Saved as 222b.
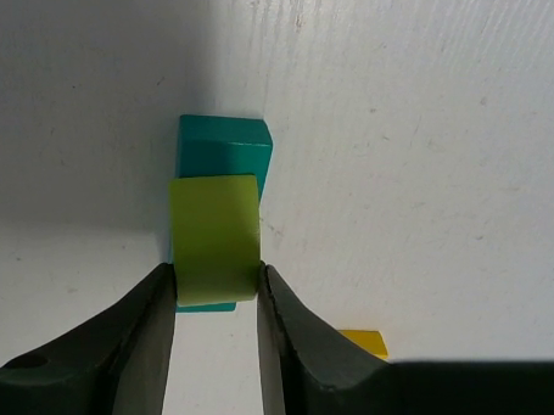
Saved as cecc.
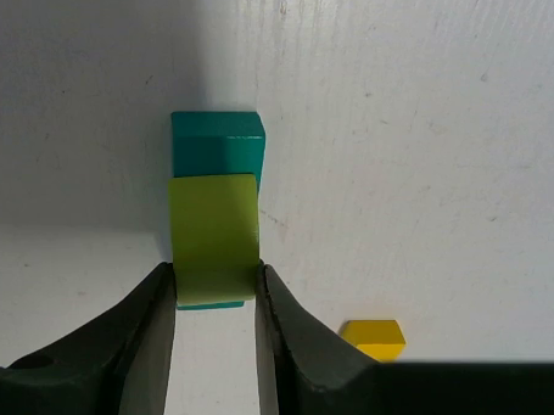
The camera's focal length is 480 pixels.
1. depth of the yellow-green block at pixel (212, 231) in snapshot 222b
5.2 inches
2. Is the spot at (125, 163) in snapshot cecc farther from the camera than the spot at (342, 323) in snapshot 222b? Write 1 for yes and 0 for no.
0
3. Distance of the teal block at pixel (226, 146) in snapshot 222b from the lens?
5.0 inches
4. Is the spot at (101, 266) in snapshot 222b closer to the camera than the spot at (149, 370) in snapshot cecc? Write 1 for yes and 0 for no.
0
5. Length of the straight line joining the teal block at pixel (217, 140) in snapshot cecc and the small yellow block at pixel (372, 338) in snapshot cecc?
5.2 inches
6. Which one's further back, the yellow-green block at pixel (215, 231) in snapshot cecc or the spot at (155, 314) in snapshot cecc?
The yellow-green block at pixel (215, 231) in snapshot cecc
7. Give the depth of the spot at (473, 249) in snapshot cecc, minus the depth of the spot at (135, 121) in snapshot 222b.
2.7 inches
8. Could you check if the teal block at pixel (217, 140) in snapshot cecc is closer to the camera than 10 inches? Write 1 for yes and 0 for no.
1
